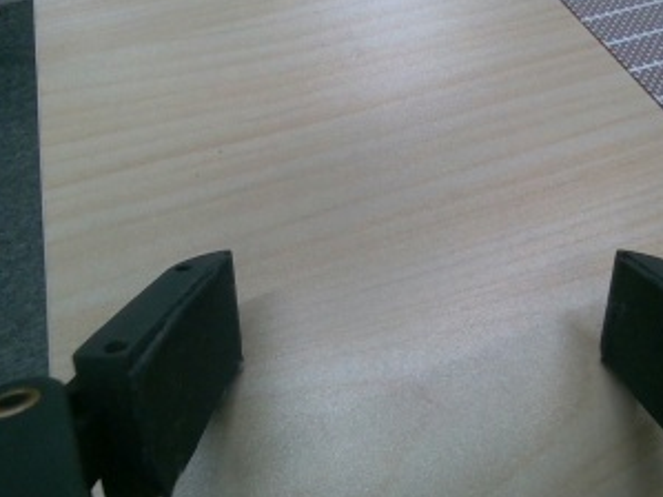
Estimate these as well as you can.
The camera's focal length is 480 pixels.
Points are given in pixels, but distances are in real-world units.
Please determine how far apart the spot at pixel (145, 36) and the spot at pixel (590, 276) are.
about 149 millimeters
Please determine how far apart the spot at pixel (406, 85) and the spot at pixel (280, 154) are.
about 43 millimeters
Please determine how far apart the spot at pixel (92, 138) and the spot at pixel (76, 171) are.
about 12 millimeters
Tell me whether the spot at pixel (590, 276) is closer to the camera than the spot at pixel (145, 36).
yes
